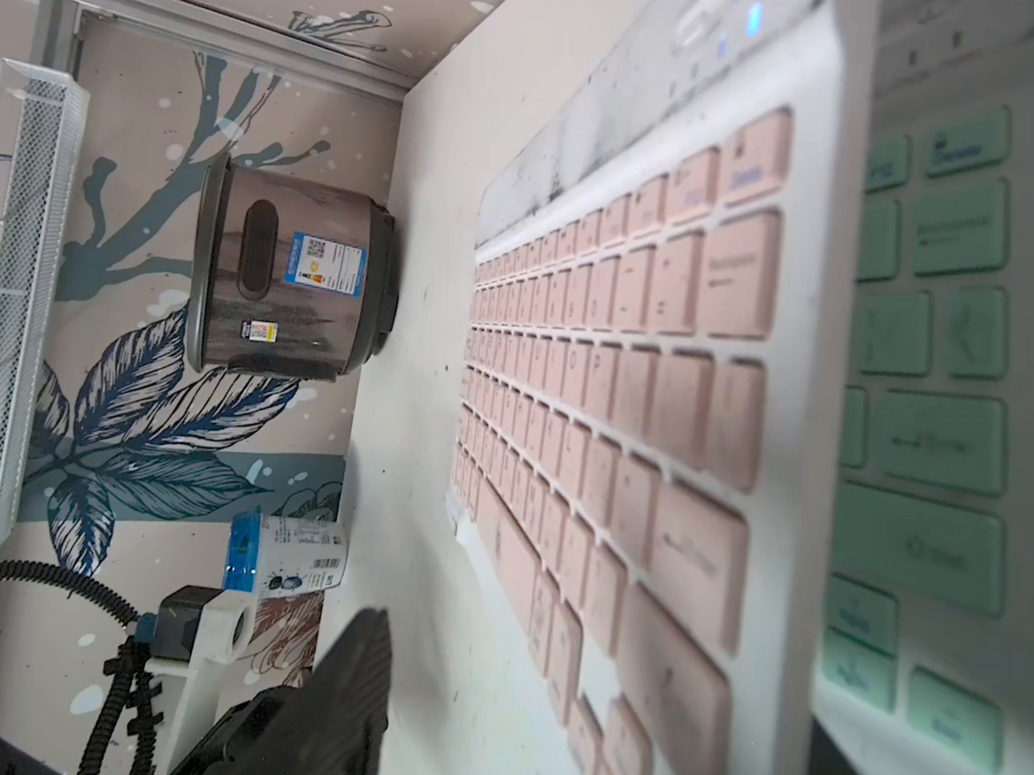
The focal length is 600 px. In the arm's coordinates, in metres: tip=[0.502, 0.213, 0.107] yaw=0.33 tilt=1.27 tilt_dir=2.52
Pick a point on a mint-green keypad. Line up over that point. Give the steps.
Mint-green keypad: at (917, 342)
Where the gripper would land: (899, 629)
Error right in the image ≈ 0.038 m
Error up in the image ≈ 0.045 m
Image right, in the arm's axes = (cos(yaw), sin(yaw)) = (cos(0.33), sin(0.33)) = (0.946, 0.324)
Image up, in the arm's axes = (-sin(yaw), cos(yaw)) = (-0.324, 0.946)
Move = error right × image right + error up × image up = 0.038 × (0.946, 0.324) + 0.045 × (-0.324, 0.946) = (0.021, 0.055) m
New position = tip + move = (0.502, 0.213) + (0.021, 0.055) = (0.523, 0.268) m
Length of the move = √(0.021² + 0.055²) = 0.059 m
Lined up to begin with (within 0.02 m)? 0.059 ≥ 0.02, so no
